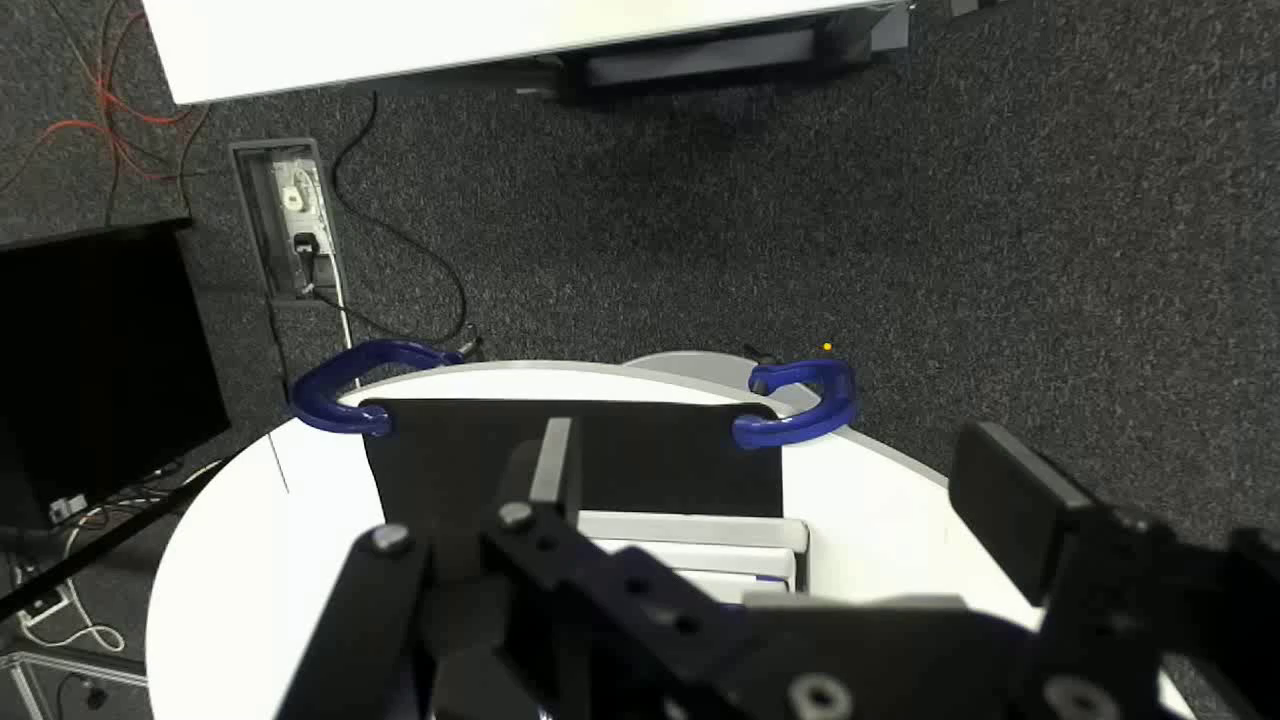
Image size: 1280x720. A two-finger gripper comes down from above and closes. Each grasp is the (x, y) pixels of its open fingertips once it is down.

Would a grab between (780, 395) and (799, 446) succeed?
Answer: Yes

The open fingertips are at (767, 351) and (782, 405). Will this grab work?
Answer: No

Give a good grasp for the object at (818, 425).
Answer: [[780, 396], [798, 447]]

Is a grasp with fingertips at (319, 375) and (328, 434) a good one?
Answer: Yes

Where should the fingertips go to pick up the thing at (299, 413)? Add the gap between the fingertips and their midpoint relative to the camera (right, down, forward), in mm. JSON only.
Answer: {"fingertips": [[332, 377], [359, 445]], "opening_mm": 67, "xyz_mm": [-254, 47, 612]}

